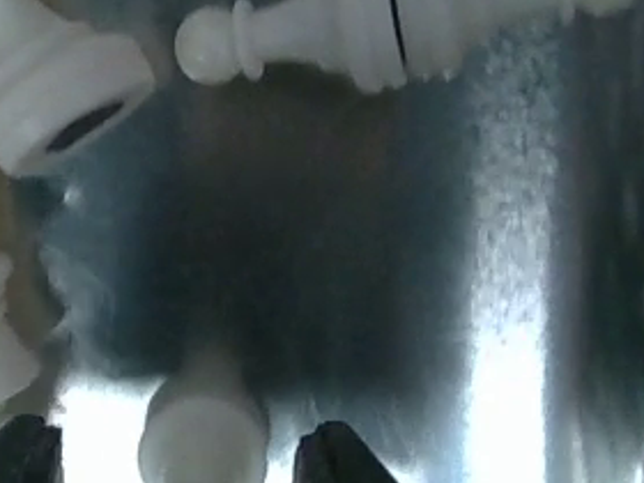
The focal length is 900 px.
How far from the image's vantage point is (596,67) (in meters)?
0.105

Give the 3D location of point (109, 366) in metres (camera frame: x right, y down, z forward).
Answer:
(-0.027, 0.016, 0.112)

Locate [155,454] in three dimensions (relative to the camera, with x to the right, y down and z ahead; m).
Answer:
(-0.020, 0.025, 0.109)

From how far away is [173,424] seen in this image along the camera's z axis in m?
0.109

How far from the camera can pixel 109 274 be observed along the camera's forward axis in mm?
109

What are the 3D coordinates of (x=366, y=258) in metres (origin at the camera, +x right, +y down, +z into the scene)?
(0.005, 0.002, 0.110)

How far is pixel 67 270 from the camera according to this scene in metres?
0.108

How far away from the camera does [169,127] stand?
10.4cm

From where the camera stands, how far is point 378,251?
0.110 m

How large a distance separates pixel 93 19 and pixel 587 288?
2.59 inches

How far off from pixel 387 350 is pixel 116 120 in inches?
1.69

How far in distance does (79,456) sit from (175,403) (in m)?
0.016

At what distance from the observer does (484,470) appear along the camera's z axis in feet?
0.387

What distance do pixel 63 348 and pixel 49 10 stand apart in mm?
43

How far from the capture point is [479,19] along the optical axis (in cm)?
9.0

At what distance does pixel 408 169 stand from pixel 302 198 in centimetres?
1.3

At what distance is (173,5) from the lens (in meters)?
0.100
